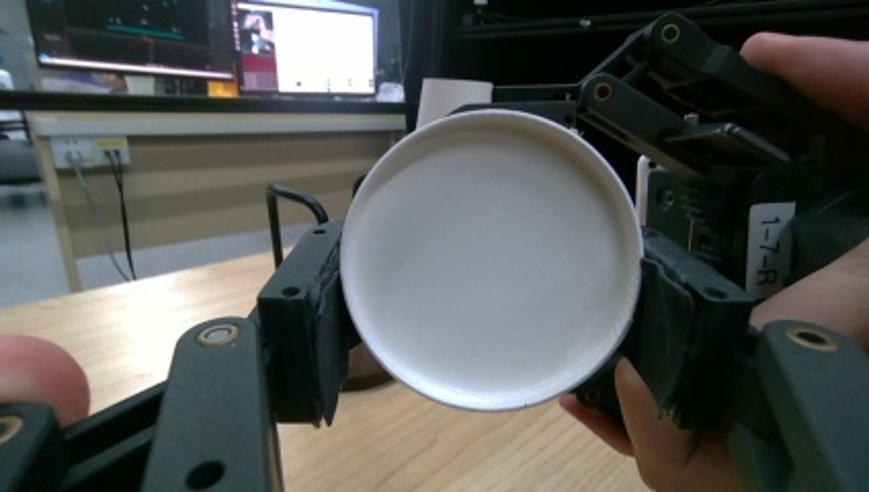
> Would the white paper cup near column 492, row 261 go between two walls 3.6cm apart?
No
> What depth does the camera see the wooden table near column 123, row 329 at in centimetres? A rough figure will do.
35cm
> What is the distance between the camera and the white paper cup near column 492, row 261 in centimetres? A rough figure will do.
9cm
